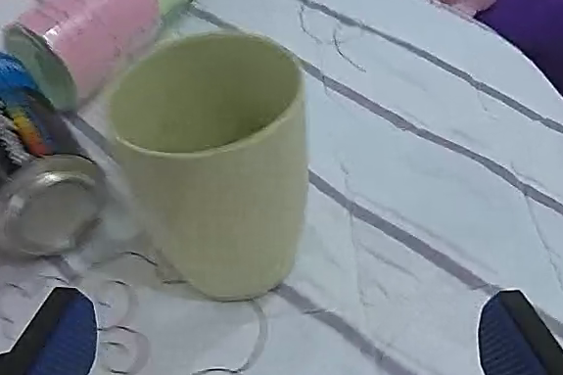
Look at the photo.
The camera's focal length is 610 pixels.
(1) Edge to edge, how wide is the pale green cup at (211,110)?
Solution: Approx. 6.8 centimeters.
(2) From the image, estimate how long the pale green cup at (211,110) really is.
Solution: Approx. 11.5 centimeters.
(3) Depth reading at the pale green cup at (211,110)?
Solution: Approx. 26.6 centimeters.
